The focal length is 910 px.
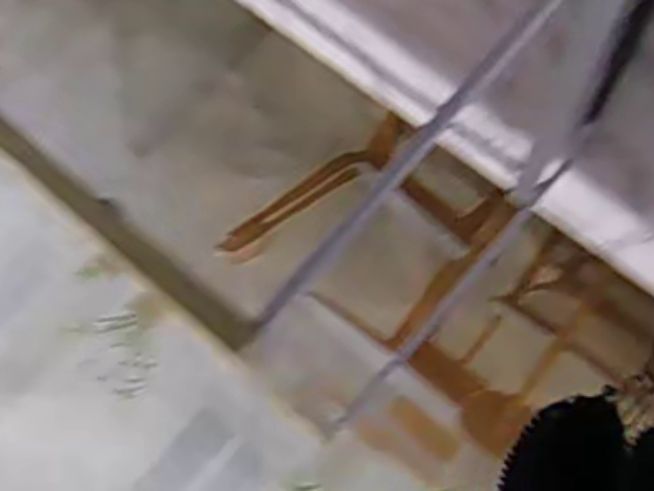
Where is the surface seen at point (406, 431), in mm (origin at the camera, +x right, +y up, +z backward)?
(62, -150, -723)

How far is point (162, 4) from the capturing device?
89.6 cm

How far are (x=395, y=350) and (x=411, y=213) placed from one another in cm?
12.3

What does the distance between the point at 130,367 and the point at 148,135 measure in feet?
0.726

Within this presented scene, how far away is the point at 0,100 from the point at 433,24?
547mm

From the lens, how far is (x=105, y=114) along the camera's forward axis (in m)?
0.845

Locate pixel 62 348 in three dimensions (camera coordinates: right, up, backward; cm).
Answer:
(-22.6, -8.8, -75.1)

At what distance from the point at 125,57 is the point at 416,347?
39.2cm

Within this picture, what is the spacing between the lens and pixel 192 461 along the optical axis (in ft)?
2.338

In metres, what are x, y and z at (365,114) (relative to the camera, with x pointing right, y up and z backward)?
(0.032, 0.117, -0.843)

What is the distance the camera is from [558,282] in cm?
77.1

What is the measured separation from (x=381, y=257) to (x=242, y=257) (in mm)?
119

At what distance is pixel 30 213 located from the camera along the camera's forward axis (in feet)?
2.624

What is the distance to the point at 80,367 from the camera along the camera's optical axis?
2.440 ft

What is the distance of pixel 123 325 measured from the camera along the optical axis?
0.758 meters

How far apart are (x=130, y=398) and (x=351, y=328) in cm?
19.2

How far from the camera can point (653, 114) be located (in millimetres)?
375

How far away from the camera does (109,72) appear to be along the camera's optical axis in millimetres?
864
